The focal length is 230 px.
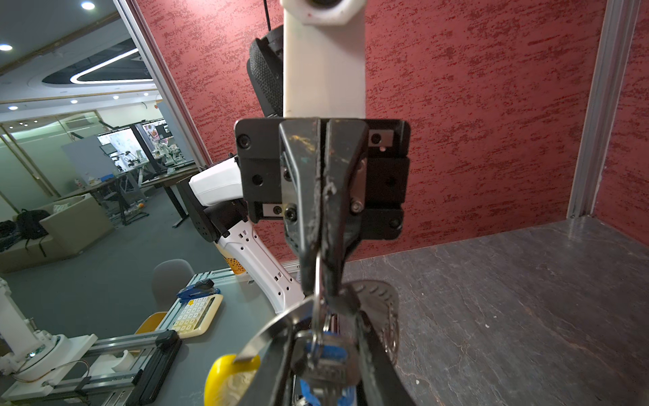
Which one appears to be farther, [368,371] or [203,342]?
[203,342]

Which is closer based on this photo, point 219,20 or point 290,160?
point 290,160

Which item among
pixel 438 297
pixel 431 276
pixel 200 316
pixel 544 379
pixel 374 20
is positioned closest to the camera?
pixel 544 379

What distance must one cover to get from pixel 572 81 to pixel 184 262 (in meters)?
1.413

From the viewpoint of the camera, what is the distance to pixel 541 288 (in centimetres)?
49.9

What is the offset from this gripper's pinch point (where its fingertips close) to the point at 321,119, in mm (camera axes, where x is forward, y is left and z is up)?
(22, -1, 87)

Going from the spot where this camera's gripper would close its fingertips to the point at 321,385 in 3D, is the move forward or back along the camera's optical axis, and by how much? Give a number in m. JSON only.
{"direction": "back", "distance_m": 0.029}

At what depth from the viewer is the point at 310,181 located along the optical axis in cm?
8.2

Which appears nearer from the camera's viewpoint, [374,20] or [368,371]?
[368,371]

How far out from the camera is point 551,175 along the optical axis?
63.5 centimetres

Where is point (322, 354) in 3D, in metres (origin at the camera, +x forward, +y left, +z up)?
(0.072, -0.001, -0.047)

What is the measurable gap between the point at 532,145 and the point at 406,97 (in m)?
0.365

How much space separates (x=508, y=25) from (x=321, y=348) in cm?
72.0

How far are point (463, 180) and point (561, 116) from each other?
0.258m

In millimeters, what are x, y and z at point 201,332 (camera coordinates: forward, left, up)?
(639, 333, -355)

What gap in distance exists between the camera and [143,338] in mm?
665

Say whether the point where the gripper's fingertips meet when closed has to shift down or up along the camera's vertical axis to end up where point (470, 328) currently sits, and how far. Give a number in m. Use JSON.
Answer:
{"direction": "down", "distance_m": 0.203}

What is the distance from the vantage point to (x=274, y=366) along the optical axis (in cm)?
6.5

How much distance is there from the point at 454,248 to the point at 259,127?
2.309ft

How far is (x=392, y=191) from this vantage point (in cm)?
13.9

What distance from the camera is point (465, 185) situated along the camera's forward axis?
663 mm

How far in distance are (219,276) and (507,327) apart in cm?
85.9

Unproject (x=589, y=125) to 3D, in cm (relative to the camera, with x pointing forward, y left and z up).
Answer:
(56.7, -66.9, 16.8)

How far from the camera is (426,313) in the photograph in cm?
52.5

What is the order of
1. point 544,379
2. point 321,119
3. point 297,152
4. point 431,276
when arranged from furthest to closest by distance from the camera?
point 431,276 → point 544,379 → point 321,119 → point 297,152

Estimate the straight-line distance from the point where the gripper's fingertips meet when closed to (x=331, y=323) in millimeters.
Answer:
13

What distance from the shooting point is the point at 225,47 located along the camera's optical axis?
1.840ft
